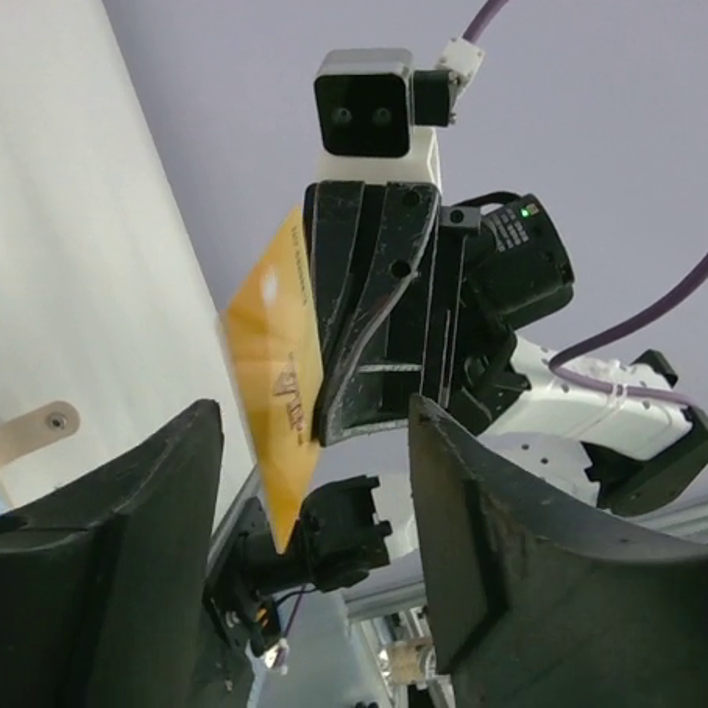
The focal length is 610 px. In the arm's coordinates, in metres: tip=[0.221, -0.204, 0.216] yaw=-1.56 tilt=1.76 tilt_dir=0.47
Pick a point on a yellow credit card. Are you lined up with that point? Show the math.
Yellow credit card: at (272, 325)
Spot straight below the gripper: (276, 426)
Gap right in the image ≈ -0.024 m
Gap up in the image ≈ 0.002 m
Image right, in the arm's axes = (cos(yaw), sin(yaw)) = (cos(-1.56), sin(-1.56)) = (0.011, -1.000)
Image up, in the arm's axes = (-sin(yaw), cos(yaw)) = (1.000, 0.011)
Move = gap right × image right + gap up × image up = -0.024 × (0.011, -1.000) + 0.002 × (1.000, 0.011) = (0.002, 0.024) m
Target = tip + move = (0.221, -0.204) + (0.002, 0.024) = (0.223, -0.180) m
Distance to move = √(0.002² + 0.024²) = 0.024 m
Lined up (within 0.02 m)? 0.024 ≥ 0.02, so no
